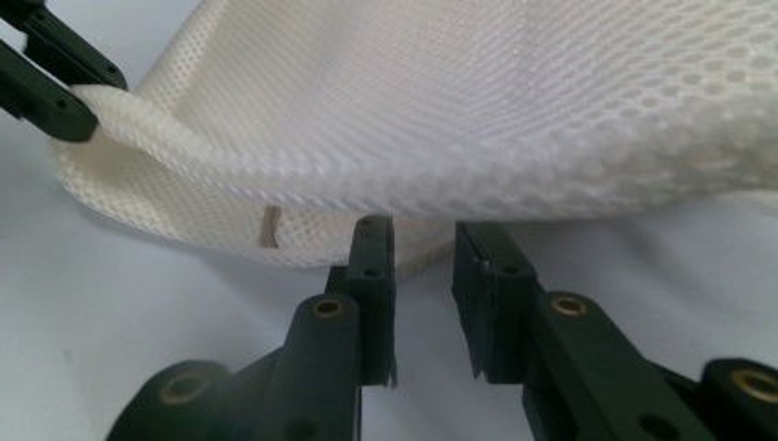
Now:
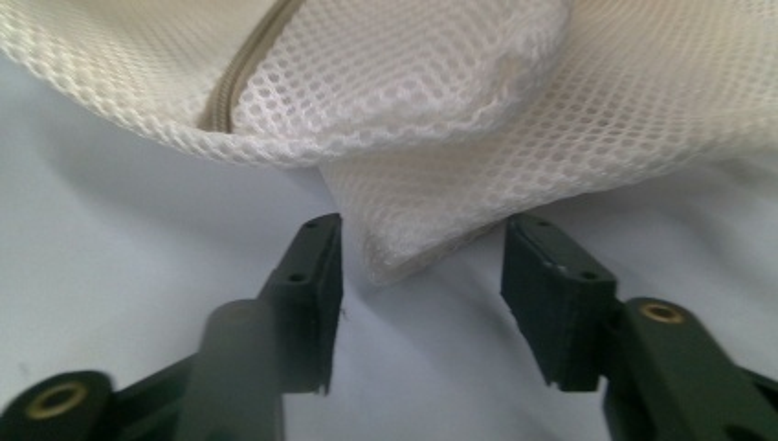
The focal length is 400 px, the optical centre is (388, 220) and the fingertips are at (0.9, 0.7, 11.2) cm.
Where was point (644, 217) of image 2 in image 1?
[589, 231]
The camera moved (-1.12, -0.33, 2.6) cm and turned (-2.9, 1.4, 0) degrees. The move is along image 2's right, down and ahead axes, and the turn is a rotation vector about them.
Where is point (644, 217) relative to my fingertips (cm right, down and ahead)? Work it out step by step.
Match in image 1: (589, 231)
Lens distortion: small
With the camera's turn undone = (589, 231) rotated by (2.9, -1.4, 0) degrees = (577, 211)
Shift in x = 577 - 644 = -67 px
Pixels from centre = 577 - 388 = 189 px
Depth = (focal length × move right - pixels from centre × move ahead) / shift = (400 × (-1.12) - 189 × 2.6) / (-67) = (-448 - 491.4) / (-67) = -939.4 / (-67) = 14.0 cm
Right of the camera = (x - centre x) × depth / focal length = (644 - 388) × 14.0 / 400 = 9.0 cm
Down from the camera = (y - centre y) × depth / focal length = (217 - 220) × 14.0 / 400 = -0.1 cm
From the fingertips = (right, down, depth) - fingertips = (9.0, -0.1, 14.0) - (0.9, 0.7, 11.2) = (8.1, -0.8, 2.8) cm
Is that point where the fingertips would close? no
